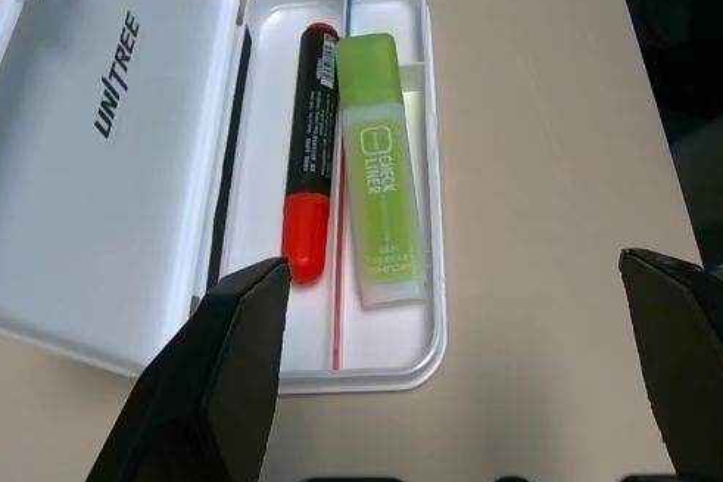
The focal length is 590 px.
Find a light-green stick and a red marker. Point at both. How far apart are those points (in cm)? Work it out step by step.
Light-green stick: at (377, 165), depth ≈ 22.6 cm
Red marker: at (309, 174), depth ≈ 22.8 cm
Offset across the image ≈ 2.7 cm
Depth offset = 22.8 − 22.6 = 0.2 cm
Straight-line distance = √(offset across the image² + depth offset²) = √(2.7² + 0.2²) = 2.7 cm
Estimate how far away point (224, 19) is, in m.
0.264
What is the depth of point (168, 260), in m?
0.207
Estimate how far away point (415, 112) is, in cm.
25.4
